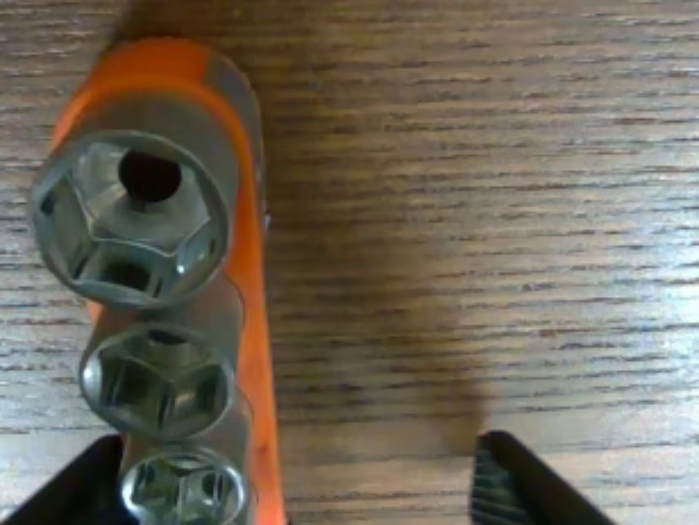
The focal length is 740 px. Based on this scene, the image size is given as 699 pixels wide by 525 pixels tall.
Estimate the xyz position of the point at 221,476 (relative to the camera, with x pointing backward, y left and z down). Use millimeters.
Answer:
(-72, 13, 21)

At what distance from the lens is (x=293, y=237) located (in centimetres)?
8.3

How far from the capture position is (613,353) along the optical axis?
9.4 cm

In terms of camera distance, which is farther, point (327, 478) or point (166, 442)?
point (327, 478)

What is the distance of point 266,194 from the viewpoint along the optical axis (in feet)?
0.260

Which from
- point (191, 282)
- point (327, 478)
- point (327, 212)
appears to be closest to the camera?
point (191, 282)

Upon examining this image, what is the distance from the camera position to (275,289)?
8.6cm

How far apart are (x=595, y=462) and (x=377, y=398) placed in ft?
0.107

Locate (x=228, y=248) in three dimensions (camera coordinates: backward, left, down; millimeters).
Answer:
(-59, 10, -1)

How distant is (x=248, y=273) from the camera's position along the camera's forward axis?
0.071 metres

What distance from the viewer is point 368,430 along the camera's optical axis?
99 millimetres

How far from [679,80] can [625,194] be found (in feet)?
0.043

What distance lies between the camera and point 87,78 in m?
0.069

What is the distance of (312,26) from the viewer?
7.0 cm

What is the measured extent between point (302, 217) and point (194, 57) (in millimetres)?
22

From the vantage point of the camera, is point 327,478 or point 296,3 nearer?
point 296,3

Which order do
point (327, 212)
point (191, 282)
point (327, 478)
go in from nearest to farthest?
point (191, 282) < point (327, 212) < point (327, 478)

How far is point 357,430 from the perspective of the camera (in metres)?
0.099

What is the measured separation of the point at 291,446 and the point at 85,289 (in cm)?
4.9

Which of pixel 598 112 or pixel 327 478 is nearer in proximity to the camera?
pixel 598 112

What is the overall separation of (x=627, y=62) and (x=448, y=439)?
0.175ft

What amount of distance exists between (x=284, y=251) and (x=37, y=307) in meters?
0.031

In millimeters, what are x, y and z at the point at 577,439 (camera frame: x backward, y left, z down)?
(-102, -30, 24)
